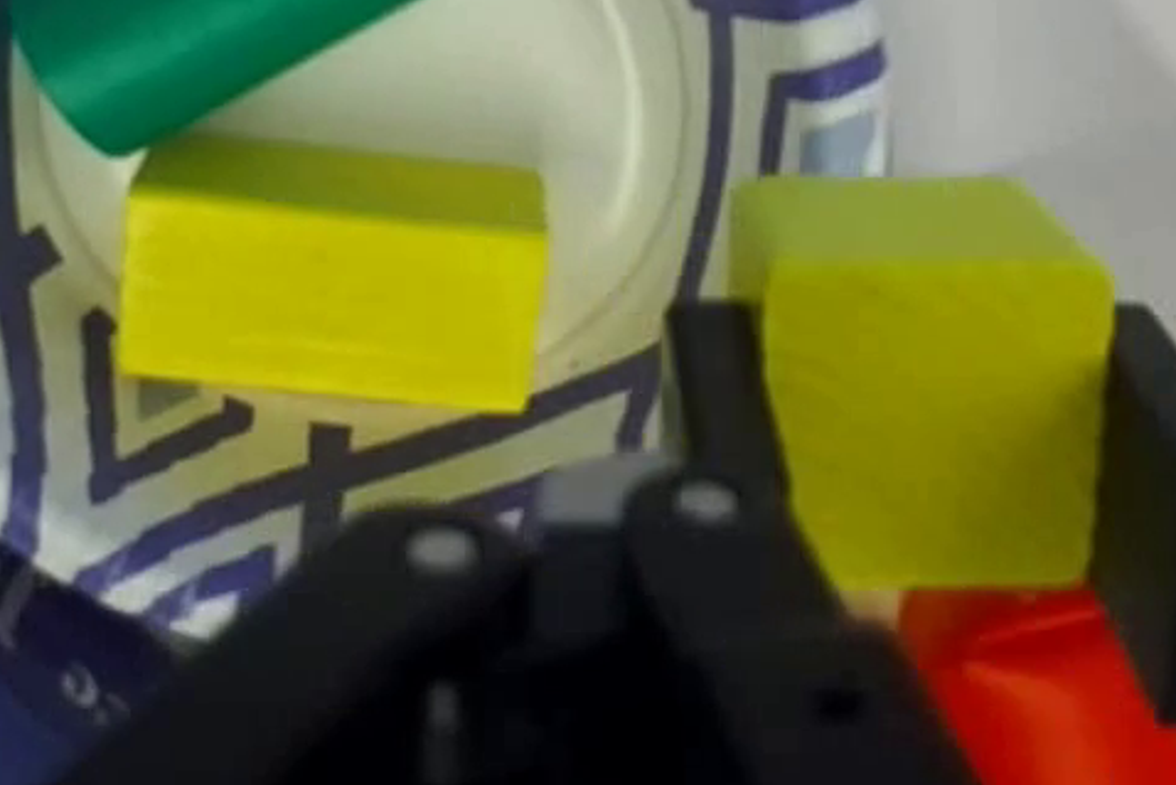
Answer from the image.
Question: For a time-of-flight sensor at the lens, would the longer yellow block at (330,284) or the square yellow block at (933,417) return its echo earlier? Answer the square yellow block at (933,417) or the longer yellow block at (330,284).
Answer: the square yellow block

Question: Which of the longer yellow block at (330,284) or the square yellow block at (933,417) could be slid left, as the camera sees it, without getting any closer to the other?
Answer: the longer yellow block

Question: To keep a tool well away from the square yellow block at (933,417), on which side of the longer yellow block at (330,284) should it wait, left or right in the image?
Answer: left

